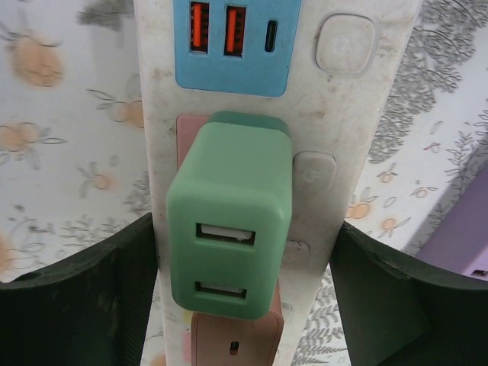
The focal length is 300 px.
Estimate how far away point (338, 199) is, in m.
0.11
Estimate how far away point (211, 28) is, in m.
0.08
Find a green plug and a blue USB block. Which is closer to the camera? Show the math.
Green plug: at (229, 221), depth: about 5.9 cm
Blue USB block: at (236, 46), depth: about 8.5 cm
Comparison: 5.9 < 8.5
Closer: green plug
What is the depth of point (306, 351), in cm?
25.5
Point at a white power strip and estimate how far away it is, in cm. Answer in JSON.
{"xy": [358, 114], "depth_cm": 9.3}
